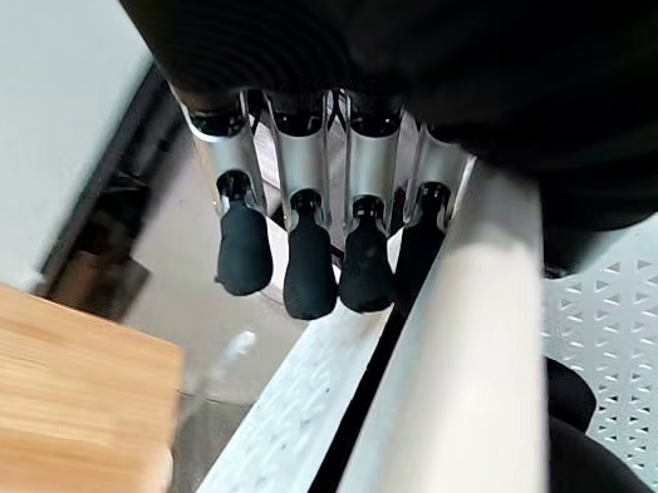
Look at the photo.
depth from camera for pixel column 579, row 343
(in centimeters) From where the picture was taken, pixel column 579, row 343 is about 21.9cm away.
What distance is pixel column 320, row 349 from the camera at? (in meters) The distance between the lens and pixel column 320, row 349 is 0.158m.
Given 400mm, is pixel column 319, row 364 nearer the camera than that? Yes.
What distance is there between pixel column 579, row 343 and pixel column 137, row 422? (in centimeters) The distance separating pixel column 579, row 343 and pixel column 137, row 422 is roughly 34.5cm.
